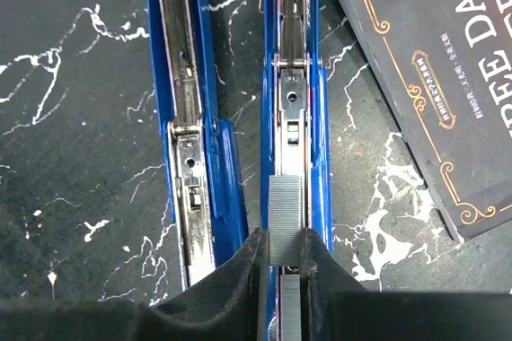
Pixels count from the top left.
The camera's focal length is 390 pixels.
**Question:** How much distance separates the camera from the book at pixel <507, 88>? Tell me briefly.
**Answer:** Close to 182 millimeters.

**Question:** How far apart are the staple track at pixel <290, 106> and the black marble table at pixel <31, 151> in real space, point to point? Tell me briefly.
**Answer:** I get 139 millimeters.

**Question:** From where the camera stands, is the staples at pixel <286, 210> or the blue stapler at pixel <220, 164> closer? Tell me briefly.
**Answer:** The staples sits closer.

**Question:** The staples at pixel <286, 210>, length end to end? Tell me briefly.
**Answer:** I'd say 35 millimeters.

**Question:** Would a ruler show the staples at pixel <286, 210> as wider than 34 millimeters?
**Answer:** no

